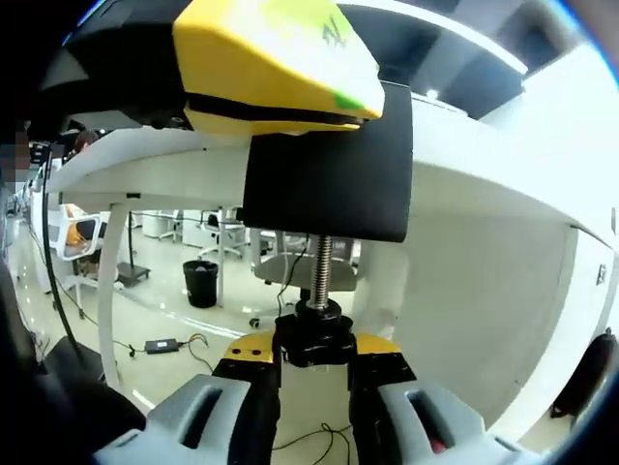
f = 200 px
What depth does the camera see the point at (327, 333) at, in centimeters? I'd estimate 8.3cm.
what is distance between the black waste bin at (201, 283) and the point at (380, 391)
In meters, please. Approximately 1.425m.
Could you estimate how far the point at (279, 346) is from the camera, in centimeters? About 8.8cm.
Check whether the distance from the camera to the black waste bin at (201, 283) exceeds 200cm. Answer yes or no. No
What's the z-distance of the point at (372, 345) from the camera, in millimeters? 82mm or so.
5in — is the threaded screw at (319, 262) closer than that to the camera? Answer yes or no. Yes
